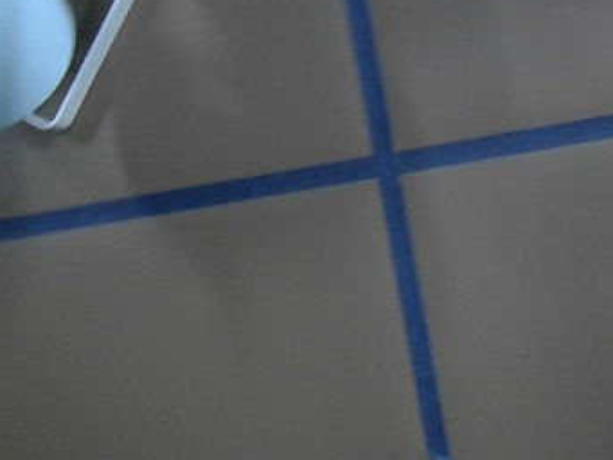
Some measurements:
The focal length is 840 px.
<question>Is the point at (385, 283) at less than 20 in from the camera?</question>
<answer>yes</answer>
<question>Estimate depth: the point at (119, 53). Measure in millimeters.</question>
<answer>369 mm.</answer>
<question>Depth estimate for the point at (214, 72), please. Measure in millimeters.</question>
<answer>It's roughly 365 mm from the lens.</answer>
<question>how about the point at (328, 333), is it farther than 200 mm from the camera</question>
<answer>yes</answer>
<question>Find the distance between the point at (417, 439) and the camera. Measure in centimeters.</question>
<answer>Its depth is about 36.3 cm.</answer>
